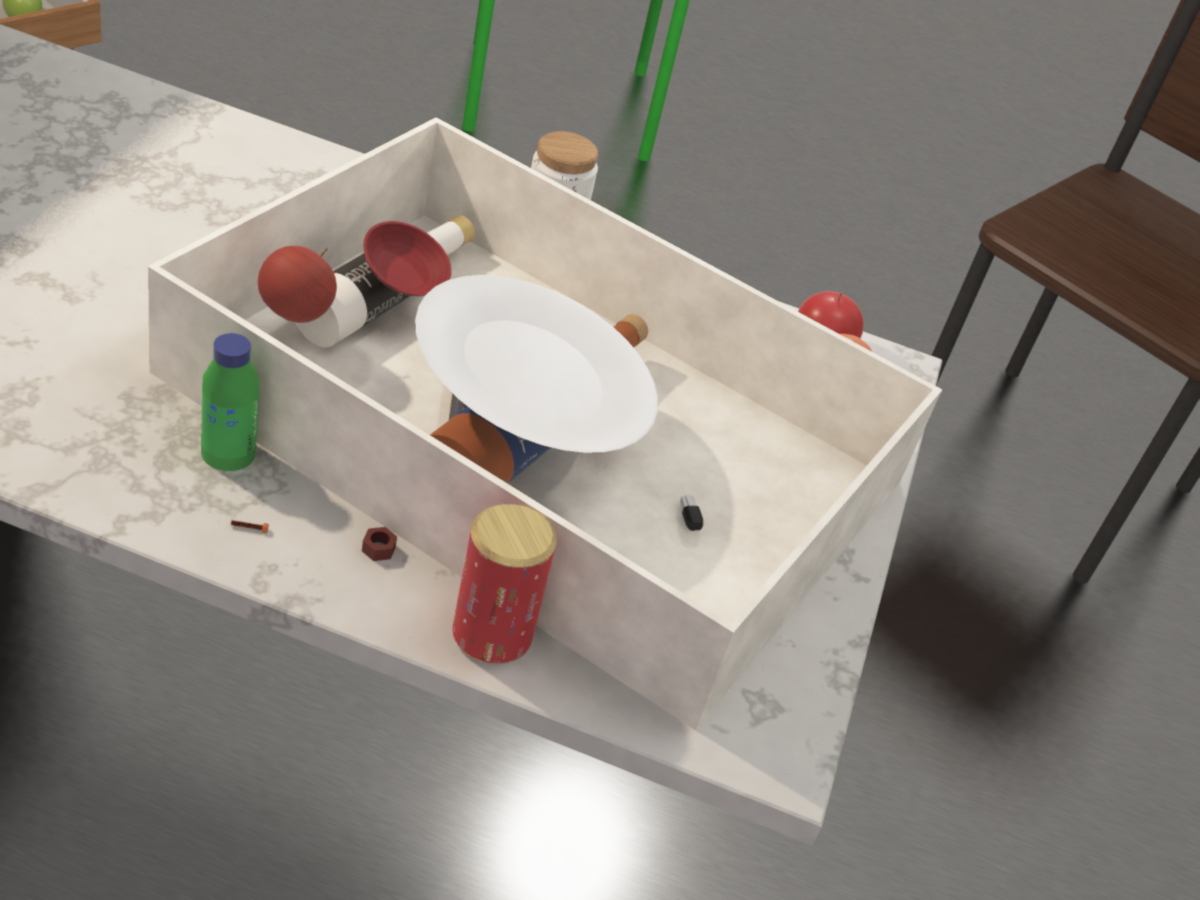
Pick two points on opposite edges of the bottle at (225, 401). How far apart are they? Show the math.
True size: about 4.6 cm
Edge pixels: (202, 401), (258, 402)
Size in the image = sqrt((258 - 202)^2 + (402 - 401)^2) = 56 px
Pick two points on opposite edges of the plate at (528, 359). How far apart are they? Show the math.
True size: about 23.0 cm
Edge pixels: (419, 305), (653, 421)
Size in the image = sqrt((653 - 419)^2 + (421 - 305)^2) = 261 px
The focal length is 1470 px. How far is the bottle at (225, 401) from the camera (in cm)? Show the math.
Depth = focal length * true size / size in the image = 1470 * 4.6 / 56 = 120.7 cm
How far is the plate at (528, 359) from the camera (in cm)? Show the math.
Depth = focal length * true size / size in the image = 1470 * 23.0 / 261 = 129.5 cm
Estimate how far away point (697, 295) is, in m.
1.460
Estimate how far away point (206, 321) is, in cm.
126.3
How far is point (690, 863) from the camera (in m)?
1.881
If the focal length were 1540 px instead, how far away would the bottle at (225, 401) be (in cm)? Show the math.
Depth = focal length * true size / size in the image = 1540 * 4.6 / 56 = 126.5 cm
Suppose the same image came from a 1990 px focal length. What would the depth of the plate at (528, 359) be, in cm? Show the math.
Depth = focal length * true size / size in the image = 1990 * 23.0 / 261 = 175.4 cm
